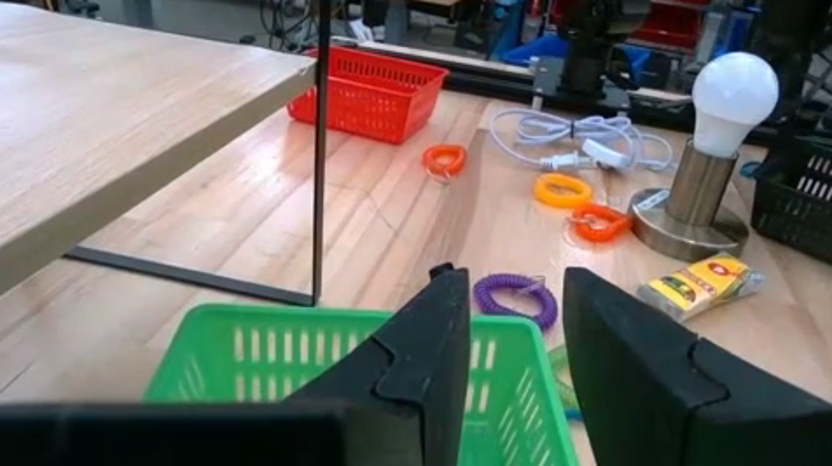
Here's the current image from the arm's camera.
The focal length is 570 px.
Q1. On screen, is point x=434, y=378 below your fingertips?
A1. Yes.

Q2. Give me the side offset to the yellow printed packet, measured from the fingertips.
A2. I'd say 162 millimetres right.

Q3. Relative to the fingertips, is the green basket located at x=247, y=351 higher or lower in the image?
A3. The green basket located at x=247, y=351 is lower in the image.

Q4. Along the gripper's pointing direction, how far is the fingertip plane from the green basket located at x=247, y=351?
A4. 116 millimetres from the fingertips.

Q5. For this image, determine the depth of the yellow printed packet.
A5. Its depth is about 391 millimetres.

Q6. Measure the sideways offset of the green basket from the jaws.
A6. It comes to 109 millimetres left.

